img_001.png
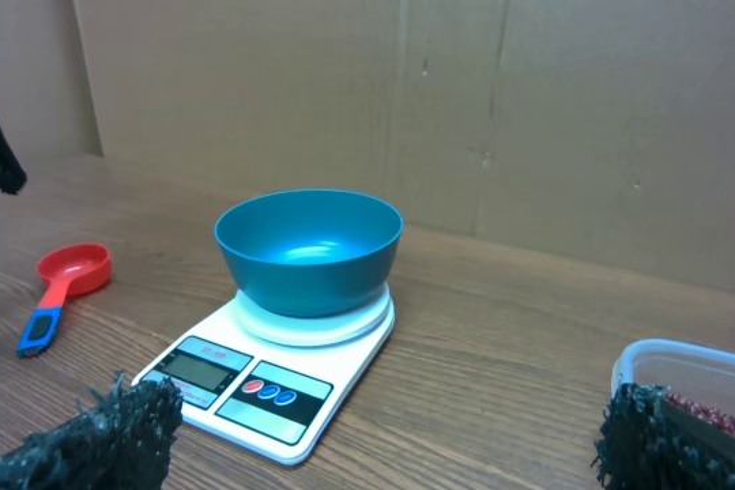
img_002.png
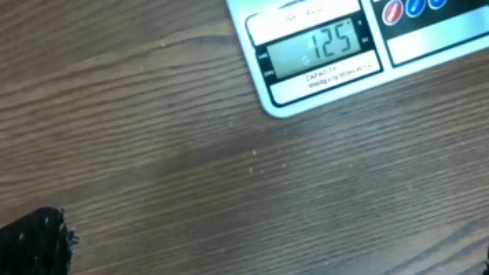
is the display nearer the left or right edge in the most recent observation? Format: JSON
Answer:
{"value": "right"}
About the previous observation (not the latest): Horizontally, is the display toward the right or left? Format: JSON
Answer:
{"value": "left"}
